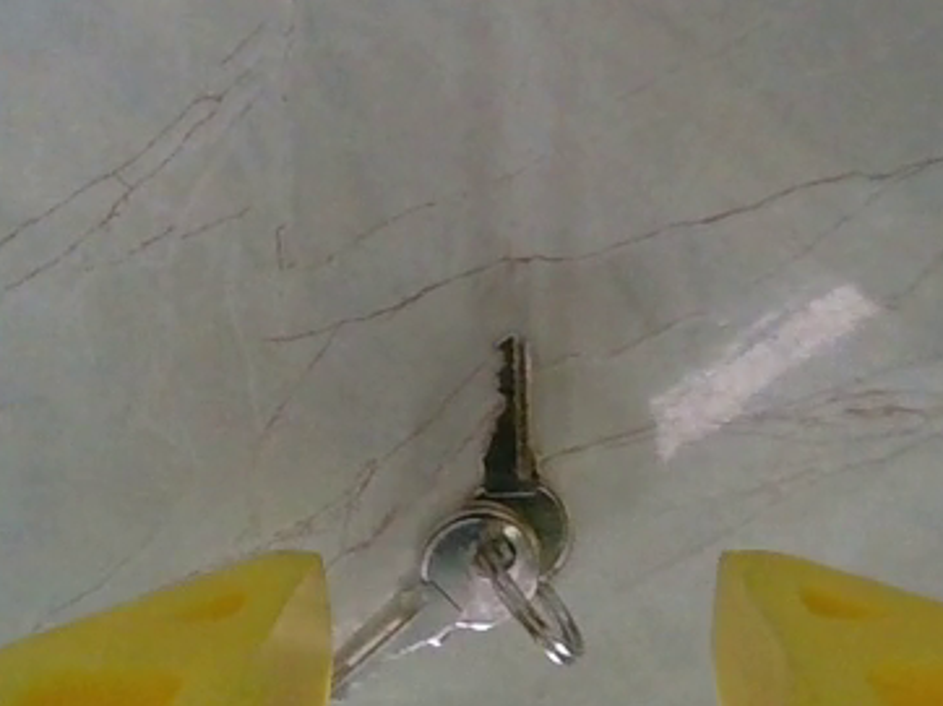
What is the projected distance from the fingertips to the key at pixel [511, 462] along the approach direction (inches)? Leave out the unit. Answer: 1.1
